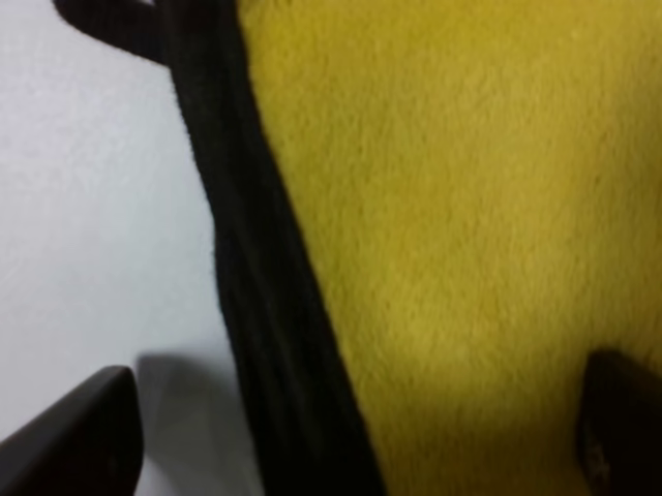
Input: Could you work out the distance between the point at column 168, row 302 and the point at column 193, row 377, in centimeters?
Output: about 1.7 centimeters
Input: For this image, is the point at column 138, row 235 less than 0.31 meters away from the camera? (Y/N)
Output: Y
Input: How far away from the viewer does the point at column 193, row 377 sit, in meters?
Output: about 0.131 meters
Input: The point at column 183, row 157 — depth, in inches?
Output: about 4.9 inches
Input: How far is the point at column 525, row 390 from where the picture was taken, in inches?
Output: about 4.8 inches
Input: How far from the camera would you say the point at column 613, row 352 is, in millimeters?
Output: about 124 millimeters
